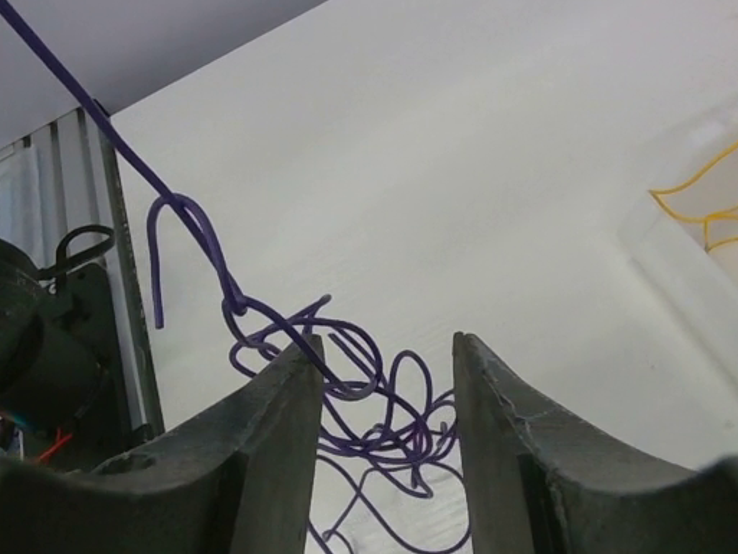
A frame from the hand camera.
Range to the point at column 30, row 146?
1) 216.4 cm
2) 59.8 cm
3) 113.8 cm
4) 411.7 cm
2)
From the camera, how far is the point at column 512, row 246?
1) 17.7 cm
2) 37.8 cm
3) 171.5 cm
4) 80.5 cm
2)
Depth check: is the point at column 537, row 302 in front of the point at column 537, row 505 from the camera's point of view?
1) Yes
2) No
2)
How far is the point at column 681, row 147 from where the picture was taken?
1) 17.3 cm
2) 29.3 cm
2)
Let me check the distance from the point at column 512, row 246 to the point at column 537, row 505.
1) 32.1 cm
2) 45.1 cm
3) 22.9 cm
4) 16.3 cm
1)
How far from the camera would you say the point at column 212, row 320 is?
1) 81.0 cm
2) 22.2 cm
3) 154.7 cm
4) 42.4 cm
4)
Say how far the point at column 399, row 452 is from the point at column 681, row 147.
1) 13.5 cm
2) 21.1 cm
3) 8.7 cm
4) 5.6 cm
2)
